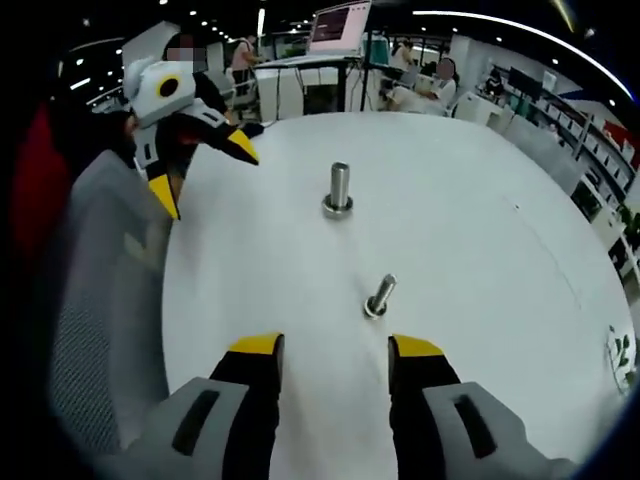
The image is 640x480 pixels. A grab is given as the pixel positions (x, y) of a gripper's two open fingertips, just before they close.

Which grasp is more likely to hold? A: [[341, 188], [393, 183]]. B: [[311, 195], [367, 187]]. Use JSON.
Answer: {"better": "B", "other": "finger_hits_object"}

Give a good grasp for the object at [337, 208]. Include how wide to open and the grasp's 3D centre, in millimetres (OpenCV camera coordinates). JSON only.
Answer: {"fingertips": [[313, 186], [365, 193]], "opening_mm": 59, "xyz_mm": [14, -62, 233]}

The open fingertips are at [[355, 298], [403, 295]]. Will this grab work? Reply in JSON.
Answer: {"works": true}

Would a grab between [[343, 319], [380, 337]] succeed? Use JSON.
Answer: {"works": false, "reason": "misses"}

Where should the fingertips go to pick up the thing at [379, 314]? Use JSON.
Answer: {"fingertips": [[363, 288], [397, 306]]}

